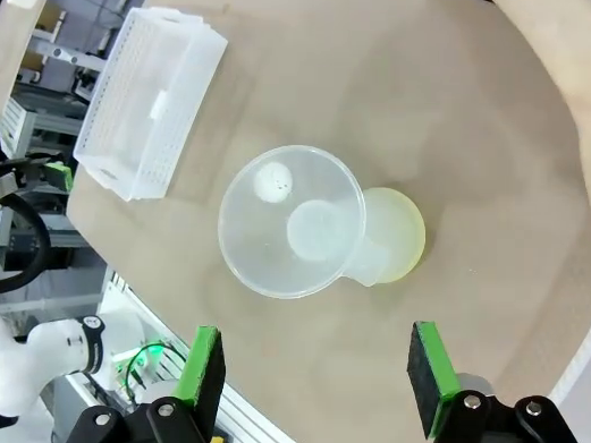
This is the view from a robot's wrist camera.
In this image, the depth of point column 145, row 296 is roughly 64.6 cm.
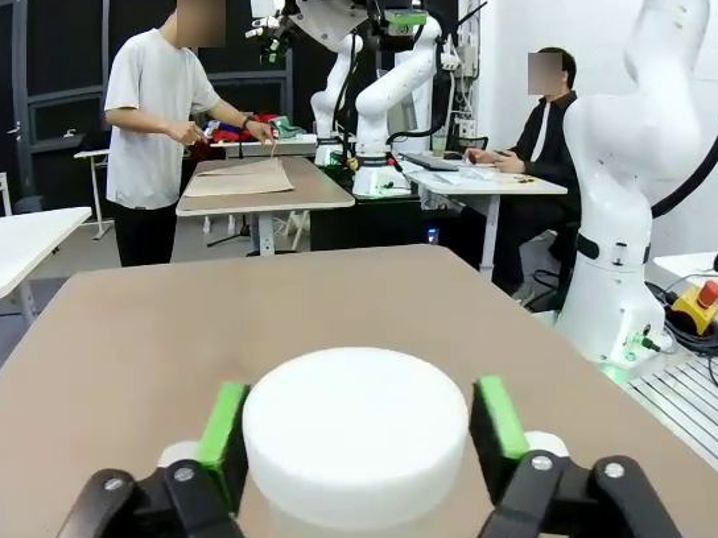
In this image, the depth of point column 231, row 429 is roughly 12.2 cm.
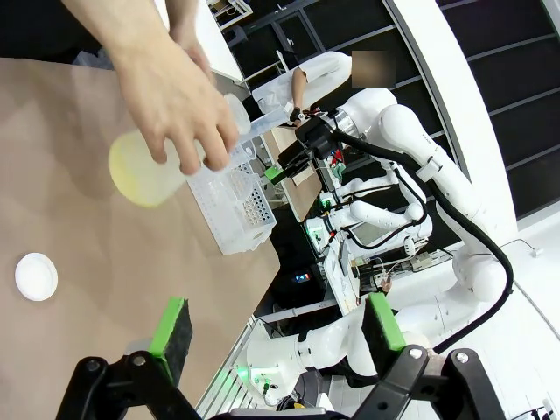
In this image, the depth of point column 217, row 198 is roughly 64.6 cm.
